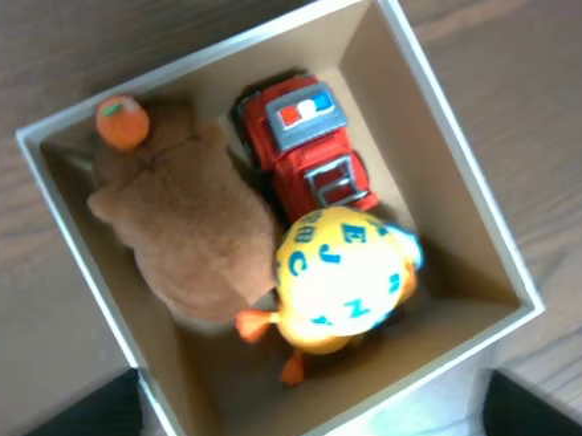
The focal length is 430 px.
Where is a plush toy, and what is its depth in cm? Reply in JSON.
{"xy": [349, 257], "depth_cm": 19.8}
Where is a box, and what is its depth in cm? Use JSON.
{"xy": [237, 422], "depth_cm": 26.7}
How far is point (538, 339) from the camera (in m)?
0.33
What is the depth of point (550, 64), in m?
0.33
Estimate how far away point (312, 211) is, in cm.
24.1
